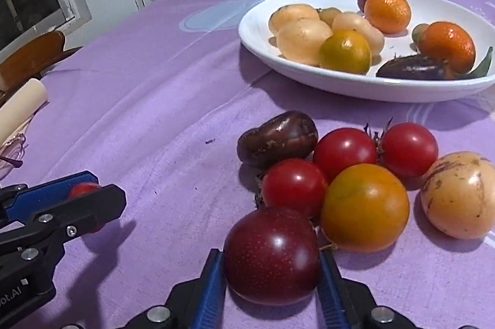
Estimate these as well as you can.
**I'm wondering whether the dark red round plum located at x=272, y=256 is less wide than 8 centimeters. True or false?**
True.

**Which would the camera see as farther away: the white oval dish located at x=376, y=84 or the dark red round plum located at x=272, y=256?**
The white oval dish.

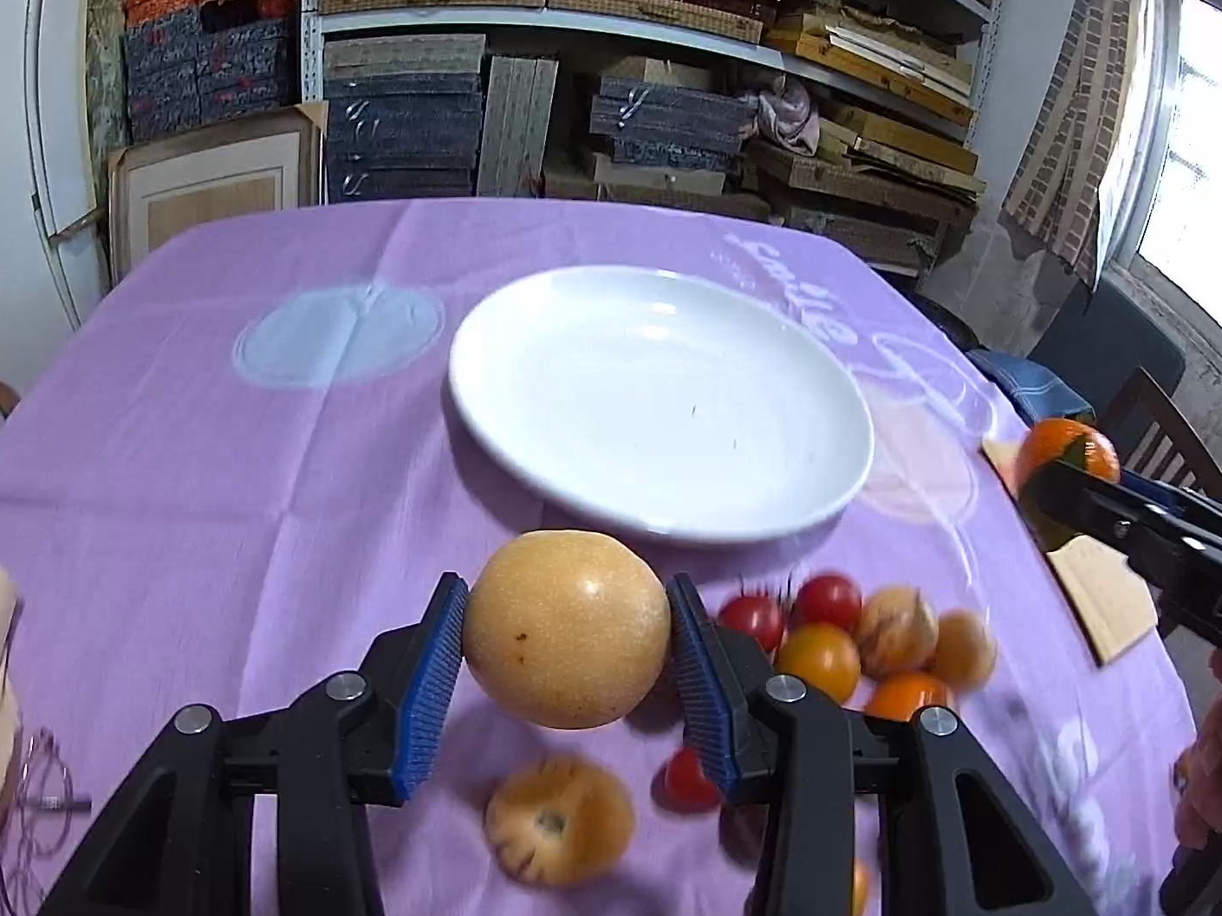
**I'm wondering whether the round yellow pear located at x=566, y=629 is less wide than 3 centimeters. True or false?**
False.

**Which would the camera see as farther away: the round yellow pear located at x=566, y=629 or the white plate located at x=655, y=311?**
The white plate.

